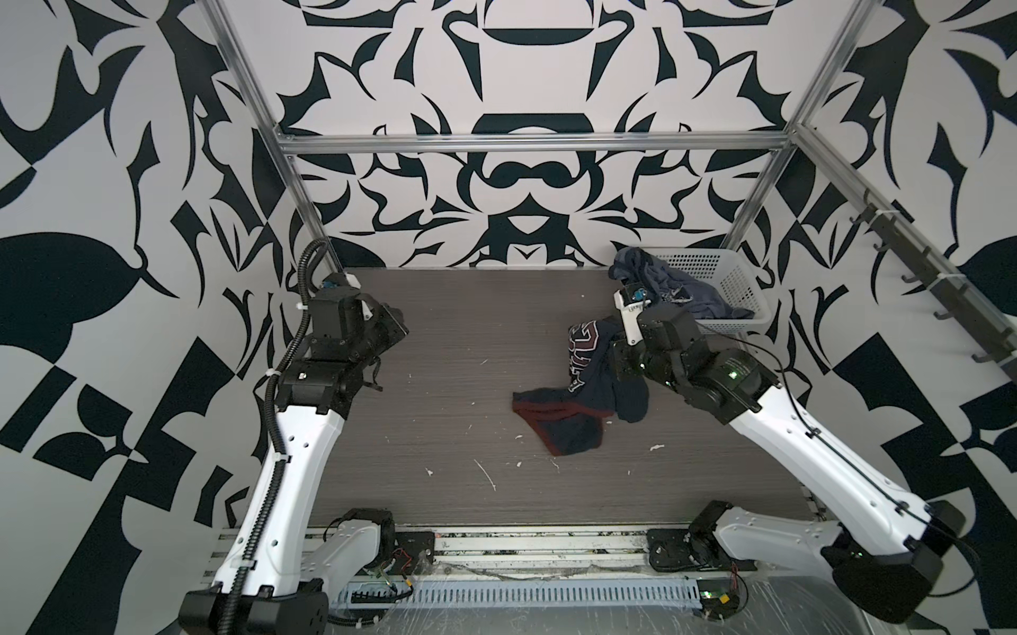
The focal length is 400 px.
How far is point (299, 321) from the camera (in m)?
0.516
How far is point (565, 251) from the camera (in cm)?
123.6
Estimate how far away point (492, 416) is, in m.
0.940
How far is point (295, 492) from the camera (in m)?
0.416
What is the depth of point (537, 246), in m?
1.228
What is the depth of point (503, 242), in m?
1.214
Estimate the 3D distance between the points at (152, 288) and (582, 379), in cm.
74.3
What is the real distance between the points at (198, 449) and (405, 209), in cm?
72.0
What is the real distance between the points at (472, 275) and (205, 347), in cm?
71.7
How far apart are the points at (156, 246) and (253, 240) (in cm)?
29.1
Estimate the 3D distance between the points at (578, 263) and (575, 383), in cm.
56.2
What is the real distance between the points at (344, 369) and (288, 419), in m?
0.079
